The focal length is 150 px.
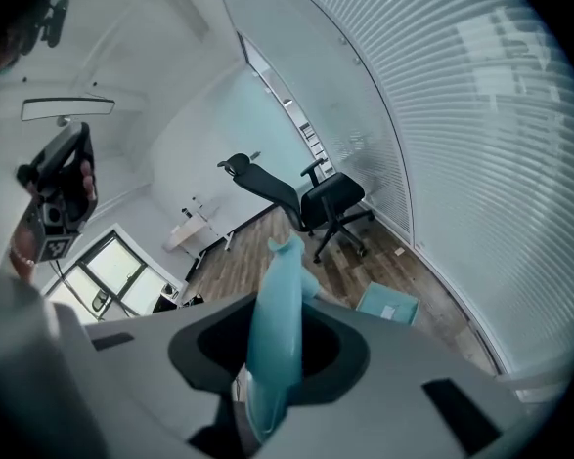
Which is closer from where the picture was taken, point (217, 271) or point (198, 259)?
point (217, 271)

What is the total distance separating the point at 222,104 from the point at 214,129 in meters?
0.451

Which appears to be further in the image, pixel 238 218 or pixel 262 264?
pixel 238 218

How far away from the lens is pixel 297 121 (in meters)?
2.147

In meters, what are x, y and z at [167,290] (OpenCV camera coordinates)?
(-2.204, 1.171, 2.163)

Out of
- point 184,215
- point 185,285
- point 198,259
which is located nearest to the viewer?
point 185,285

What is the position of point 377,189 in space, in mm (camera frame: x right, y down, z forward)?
(674, -286, 981)

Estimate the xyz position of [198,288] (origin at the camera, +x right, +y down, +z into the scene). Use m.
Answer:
(-1.477, 1.020, 2.169)

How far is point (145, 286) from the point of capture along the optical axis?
1.914 m

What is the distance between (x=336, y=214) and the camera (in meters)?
0.995

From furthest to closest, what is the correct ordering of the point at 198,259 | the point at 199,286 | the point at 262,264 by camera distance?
the point at 198,259 > the point at 199,286 > the point at 262,264

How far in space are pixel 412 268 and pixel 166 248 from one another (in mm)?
3641

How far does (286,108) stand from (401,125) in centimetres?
221.3

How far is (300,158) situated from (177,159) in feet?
7.614

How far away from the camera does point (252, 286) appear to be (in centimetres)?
154.1

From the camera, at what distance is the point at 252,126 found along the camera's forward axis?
2.066m

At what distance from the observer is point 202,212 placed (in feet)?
8.405

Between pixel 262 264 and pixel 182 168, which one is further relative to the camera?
pixel 182 168

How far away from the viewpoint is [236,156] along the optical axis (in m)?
1.082

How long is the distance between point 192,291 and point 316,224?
8.226ft

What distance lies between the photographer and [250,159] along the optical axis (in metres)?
2.321

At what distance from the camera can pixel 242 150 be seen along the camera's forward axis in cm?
226.0

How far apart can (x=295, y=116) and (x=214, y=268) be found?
2985 millimetres
